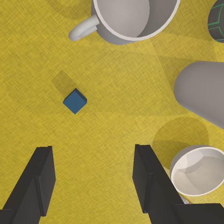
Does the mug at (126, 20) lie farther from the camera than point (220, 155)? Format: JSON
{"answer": false}
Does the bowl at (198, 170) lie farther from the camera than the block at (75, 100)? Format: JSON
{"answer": true}
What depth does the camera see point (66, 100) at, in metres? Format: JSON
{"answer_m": 0.246}
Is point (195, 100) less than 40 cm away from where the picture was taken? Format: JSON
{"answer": true}
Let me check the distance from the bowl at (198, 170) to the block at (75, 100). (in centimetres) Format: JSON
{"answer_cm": 27.4}
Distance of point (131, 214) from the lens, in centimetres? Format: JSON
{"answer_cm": 37.0}
